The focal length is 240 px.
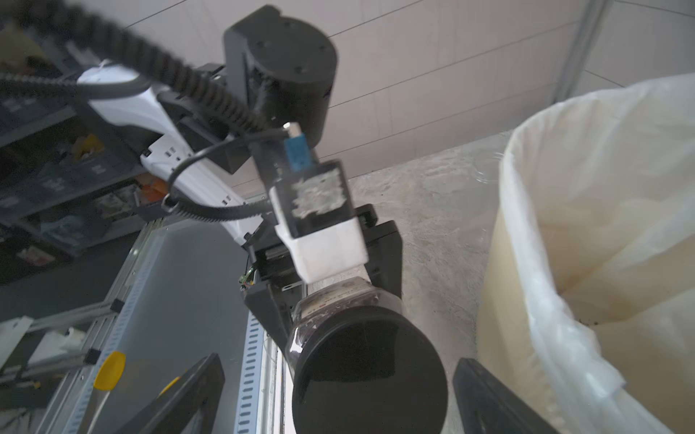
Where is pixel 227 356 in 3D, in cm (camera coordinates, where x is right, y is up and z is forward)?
(-21.4, -23.0, 47.7)

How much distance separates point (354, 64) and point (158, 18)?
0.428 metres

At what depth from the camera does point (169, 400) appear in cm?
6.6

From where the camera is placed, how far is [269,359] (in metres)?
0.453

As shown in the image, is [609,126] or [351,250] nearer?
[351,250]

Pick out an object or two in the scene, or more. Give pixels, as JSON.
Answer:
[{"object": "black lid", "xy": [370, 369]}]

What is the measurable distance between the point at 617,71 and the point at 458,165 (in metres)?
0.331

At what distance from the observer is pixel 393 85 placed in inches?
24.09

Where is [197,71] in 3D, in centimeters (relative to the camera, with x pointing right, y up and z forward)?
(-4.6, 4.9, 8.1)

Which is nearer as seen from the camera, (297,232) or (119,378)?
(297,232)

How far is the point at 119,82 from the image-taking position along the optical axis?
0.731 feet

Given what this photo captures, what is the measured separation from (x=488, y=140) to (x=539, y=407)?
664 millimetres

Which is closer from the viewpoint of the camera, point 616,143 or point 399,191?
point 616,143

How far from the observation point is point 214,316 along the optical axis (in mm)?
542

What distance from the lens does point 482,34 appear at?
21.22 inches

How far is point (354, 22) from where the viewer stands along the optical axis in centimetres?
52.6

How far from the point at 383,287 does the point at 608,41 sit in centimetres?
74.2

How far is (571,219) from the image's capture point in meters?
0.265
